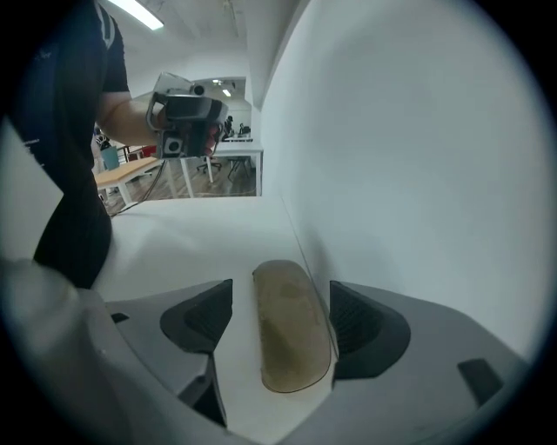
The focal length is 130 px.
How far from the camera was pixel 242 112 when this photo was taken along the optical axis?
635.1 cm

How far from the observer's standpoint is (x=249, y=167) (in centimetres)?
304.3

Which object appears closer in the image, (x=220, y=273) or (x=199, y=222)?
(x=220, y=273)

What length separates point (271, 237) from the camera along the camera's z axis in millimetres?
316

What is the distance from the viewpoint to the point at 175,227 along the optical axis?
0.31m

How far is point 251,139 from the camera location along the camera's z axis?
2.82 meters

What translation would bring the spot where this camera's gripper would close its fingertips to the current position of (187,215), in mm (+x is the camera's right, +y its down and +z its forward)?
(-274, -70, 251)

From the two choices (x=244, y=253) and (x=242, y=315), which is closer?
(x=242, y=315)

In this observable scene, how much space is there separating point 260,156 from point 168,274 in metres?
1.58

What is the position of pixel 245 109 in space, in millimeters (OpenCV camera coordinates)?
(-1928, -6615, 6261)

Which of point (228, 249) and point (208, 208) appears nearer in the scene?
point (228, 249)

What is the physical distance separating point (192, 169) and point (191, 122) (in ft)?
12.05

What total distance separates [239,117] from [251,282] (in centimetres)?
914.7

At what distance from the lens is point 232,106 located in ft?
19.47

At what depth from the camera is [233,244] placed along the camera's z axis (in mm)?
292

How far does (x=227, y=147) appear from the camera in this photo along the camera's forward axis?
1560 millimetres

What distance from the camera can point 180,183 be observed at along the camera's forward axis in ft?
7.70

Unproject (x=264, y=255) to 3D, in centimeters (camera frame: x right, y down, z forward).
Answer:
(-3.1, 7.6, 27.4)

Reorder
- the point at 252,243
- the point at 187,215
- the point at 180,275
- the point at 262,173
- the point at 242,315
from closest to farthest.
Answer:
1. the point at 242,315
2. the point at 180,275
3. the point at 252,243
4. the point at 187,215
5. the point at 262,173

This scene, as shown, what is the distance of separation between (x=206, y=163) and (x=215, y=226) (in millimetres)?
3502

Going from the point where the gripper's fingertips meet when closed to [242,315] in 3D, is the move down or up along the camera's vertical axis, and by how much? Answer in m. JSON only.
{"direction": "down", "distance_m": 0.100}

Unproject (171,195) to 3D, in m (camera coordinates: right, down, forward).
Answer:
(-1.923, -0.441, 1.944)

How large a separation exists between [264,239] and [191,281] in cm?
17.9

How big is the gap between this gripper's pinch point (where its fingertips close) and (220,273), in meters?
0.17

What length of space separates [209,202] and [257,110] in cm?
304.5

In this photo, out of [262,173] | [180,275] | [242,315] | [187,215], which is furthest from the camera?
[262,173]
